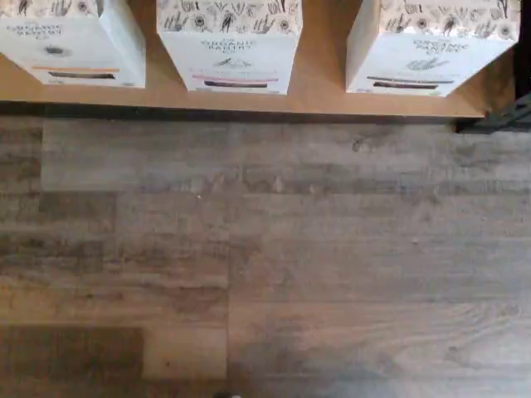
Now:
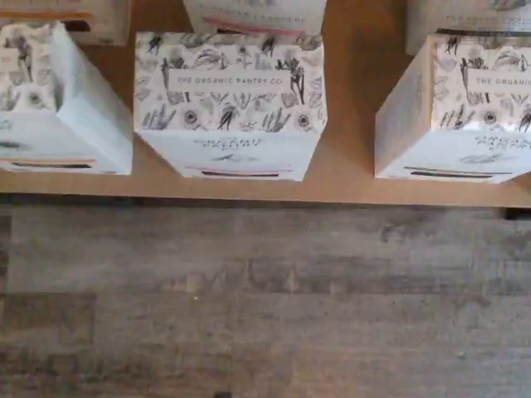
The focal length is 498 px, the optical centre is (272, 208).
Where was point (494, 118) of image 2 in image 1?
[424, 23]
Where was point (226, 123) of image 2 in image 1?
[226, 27]
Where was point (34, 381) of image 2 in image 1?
[67, 262]
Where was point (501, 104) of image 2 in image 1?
[430, 13]
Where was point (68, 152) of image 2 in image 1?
[99, 61]
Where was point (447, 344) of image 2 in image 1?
[404, 233]
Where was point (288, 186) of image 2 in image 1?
[274, 99]
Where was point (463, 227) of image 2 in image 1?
[420, 140]
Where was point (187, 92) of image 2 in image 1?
[196, 2]
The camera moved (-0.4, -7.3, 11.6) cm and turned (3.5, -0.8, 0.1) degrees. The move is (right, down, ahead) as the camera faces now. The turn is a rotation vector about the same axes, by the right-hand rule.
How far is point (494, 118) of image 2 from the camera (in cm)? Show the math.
In image 1: (424, 23)
Lens distortion: small
With the camera's turn undone = (424, 23) rotated by (-3.5, 0.8, -0.1) degrees = (428, 56)
Shift in x = 428 - 494 = -66 px
Pixels from centre = 428 - 272 = 156 px
Depth = (focal length · move right - pixels from centre · move ahead) / shift = (498 · (-0.4) - 156 · 11.6) / (-66) = (-199.2 - 1809.6) / (-66) = -2008.8 / (-66) = 30.4 cm
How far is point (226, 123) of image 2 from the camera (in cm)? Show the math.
In image 1: (226, 27)
Lens distortion: small
With the camera's turn undone = (226, 27) rotated by (-3.5, 0.8, -0.1) degrees = (234, 61)
Shift in y = 61 - 123 = -62 px
Pixels from centre = 61 - 208 = -147 px
Depth = (focal length · move down - pixels from centre · move ahead) / shift = (498 · (-7.3) - (-147) · 11.6) / (-62) = (-3635.4 - (-1705.2)) / (-62) = -1930.2 / (-62) = 31.1 cm
